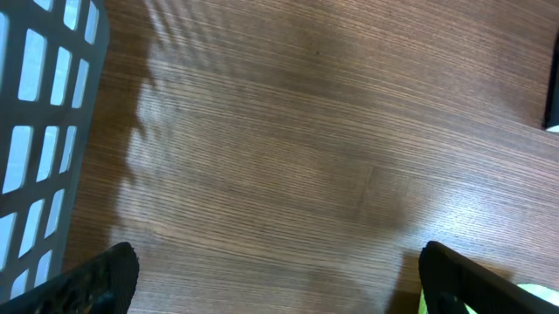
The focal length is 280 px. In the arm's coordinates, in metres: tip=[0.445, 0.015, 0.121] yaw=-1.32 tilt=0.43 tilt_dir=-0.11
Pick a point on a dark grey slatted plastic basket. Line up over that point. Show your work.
Dark grey slatted plastic basket: at (53, 30)
Spot straight below the gripper: (252, 190)
Offset right in the image: about -0.098 m
Offset up in the image: about 0.091 m
Image right, in the arm's axes = (cos(yaw), sin(yaw)) = (cos(-1.32), sin(-1.32)) = (0.248, -0.969)
Image up, in the arm's axes = (-sin(yaw), cos(yaw)) = (0.969, 0.248)
Move = offset right * image right + offset up * image up = -0.098 * (0.248, -0.969) + 0.091 * (0.969, 0.248) = (0.064, 0.118) m
Goal = tip + move = (0.445, 0.015) + (0.064, 0.118) = (0.509, 0.133) m
Length of the move = sqrt(0.064^2 + 0.118^2) = 0.134 m
Lined up already (within 0.02 m)? 0.134 >= 0.02, so no
